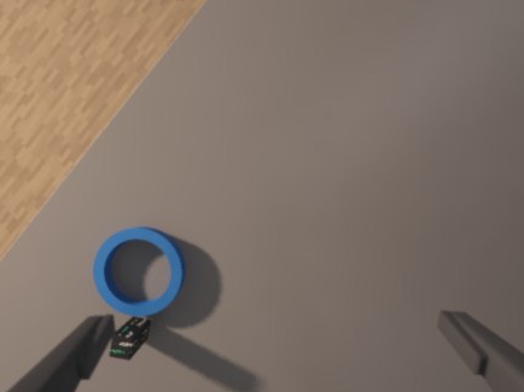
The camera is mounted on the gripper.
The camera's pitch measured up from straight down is 1 degree.
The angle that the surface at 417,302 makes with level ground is 0 degrees.
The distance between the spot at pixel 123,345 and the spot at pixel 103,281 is 83 millimetres.
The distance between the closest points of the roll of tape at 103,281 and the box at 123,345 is 8 millimetres.
